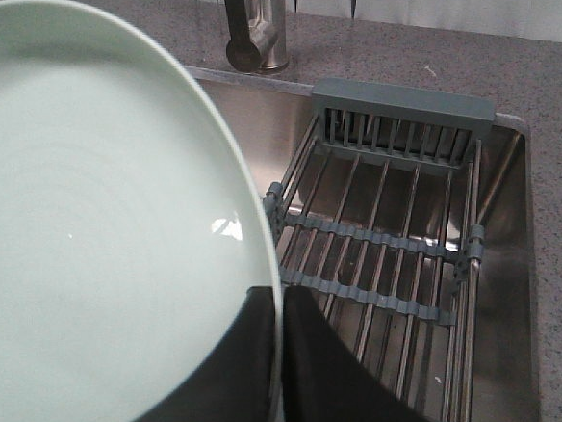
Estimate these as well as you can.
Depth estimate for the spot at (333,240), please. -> About 48.8 cm.
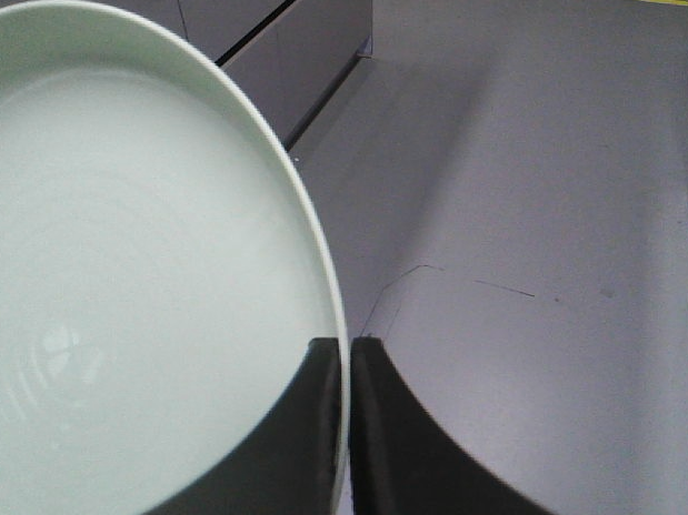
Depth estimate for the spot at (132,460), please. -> About 15.0 cm.
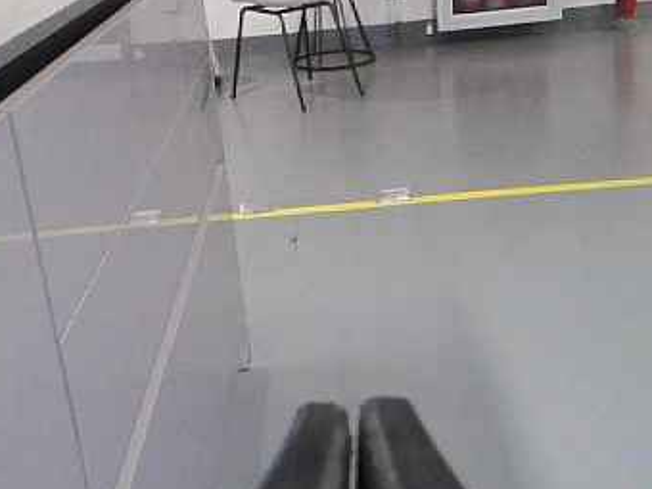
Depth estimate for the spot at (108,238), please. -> About 91.8 cm.
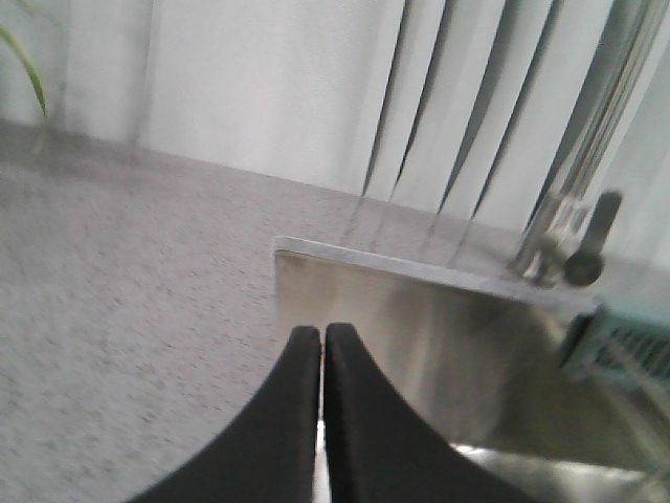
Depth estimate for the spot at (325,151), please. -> About 63.6 cm.
